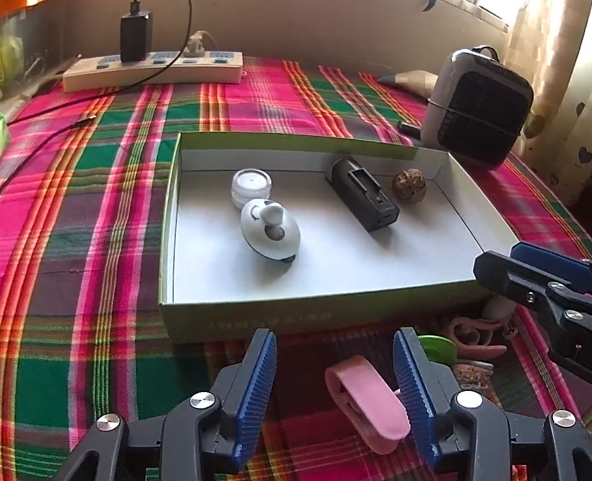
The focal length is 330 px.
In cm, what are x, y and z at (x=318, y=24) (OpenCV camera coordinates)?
(3.1, -40.2, 51.5)

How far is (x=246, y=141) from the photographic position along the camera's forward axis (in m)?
0.237

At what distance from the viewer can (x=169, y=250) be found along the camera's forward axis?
167mm

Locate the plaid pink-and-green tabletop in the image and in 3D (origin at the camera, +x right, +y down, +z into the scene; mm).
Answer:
(67,296), at (-134, 30, 156)

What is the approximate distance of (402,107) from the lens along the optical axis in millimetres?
453

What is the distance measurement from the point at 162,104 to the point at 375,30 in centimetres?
44.4

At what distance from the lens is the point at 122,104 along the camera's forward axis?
0.316 metres

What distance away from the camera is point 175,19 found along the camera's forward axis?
460 mm

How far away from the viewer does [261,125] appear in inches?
12.45

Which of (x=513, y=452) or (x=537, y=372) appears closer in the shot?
(x=513, y=452)

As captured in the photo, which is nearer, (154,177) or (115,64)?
(154,177)

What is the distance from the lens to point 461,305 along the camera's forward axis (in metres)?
0.188

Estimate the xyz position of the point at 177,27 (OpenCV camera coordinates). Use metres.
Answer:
(-0.223, -0.378, 0.473)

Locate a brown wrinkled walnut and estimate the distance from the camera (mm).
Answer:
(408,183), 251 mm

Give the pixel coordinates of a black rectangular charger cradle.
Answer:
(364,195)

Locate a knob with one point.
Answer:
(270, 228)

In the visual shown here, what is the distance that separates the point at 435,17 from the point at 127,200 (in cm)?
64.9

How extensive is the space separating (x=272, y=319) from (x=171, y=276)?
65mm

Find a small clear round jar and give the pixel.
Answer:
(251, 186)

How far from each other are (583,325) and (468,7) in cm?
72.2

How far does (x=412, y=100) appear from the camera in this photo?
0.494 metres

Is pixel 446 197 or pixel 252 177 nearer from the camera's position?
pixel 252 177

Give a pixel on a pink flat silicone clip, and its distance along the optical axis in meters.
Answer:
(369, 402), 0.126 meters
